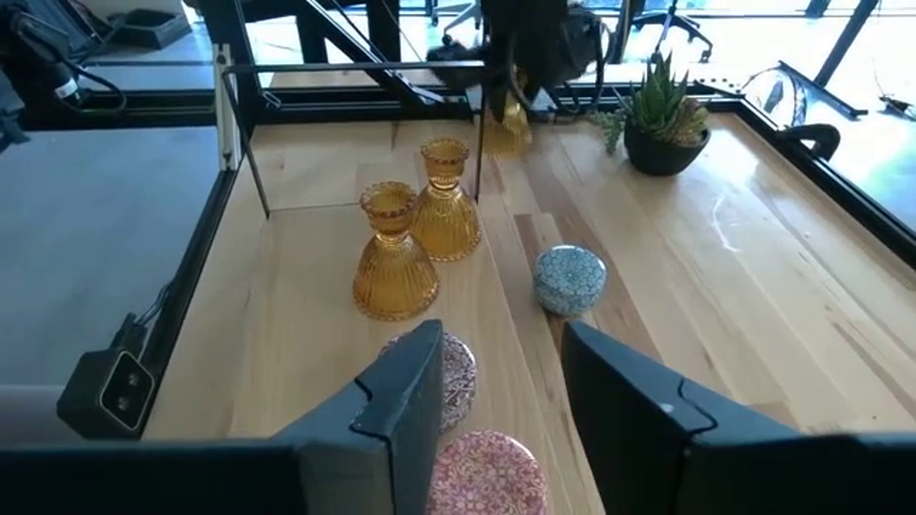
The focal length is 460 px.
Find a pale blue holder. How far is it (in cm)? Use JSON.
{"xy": [570, 271], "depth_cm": 40.7}
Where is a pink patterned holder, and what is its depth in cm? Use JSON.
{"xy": [488, 477], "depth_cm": 23.6}
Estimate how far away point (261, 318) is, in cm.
35.0
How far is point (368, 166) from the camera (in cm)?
58.2
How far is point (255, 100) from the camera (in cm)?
61.6
